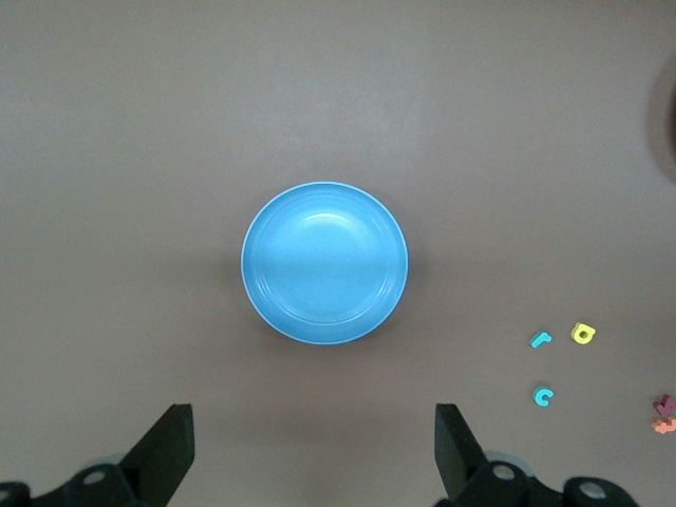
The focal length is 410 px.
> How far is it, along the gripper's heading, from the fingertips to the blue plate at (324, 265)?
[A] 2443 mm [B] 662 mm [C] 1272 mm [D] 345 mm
[D]
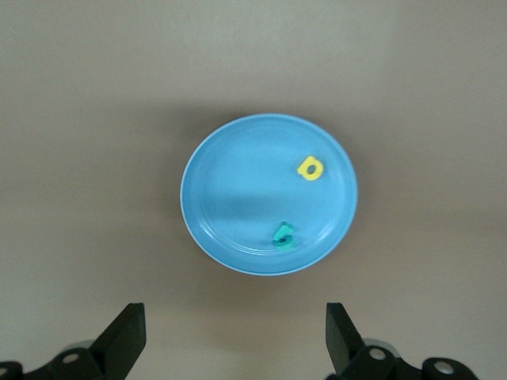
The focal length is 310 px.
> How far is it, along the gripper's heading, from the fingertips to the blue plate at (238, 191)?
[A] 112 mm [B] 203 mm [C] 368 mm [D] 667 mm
[B]
